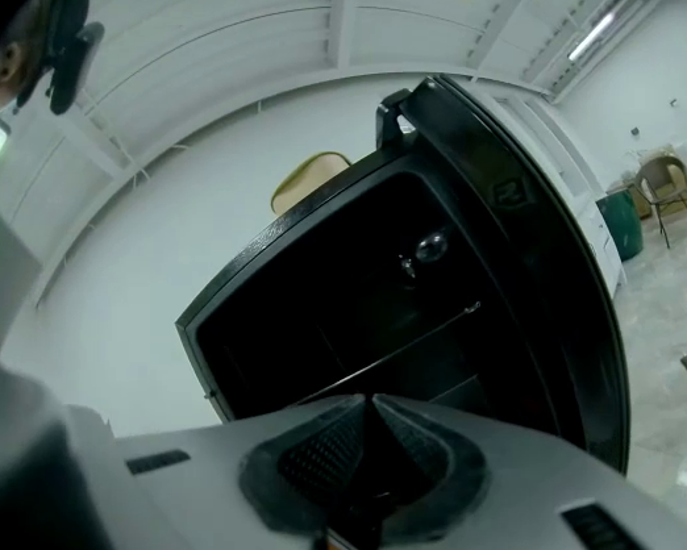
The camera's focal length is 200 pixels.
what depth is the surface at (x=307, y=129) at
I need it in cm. Approx. 126.4 cm
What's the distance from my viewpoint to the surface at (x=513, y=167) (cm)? Approx. 8.8 cm
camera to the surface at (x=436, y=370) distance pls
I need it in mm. Approx. 386 mm
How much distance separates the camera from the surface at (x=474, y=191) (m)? Approx. 0.114 m
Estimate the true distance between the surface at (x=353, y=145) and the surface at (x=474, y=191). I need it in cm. Approx. 133.2 cm
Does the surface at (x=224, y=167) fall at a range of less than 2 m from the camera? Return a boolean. True
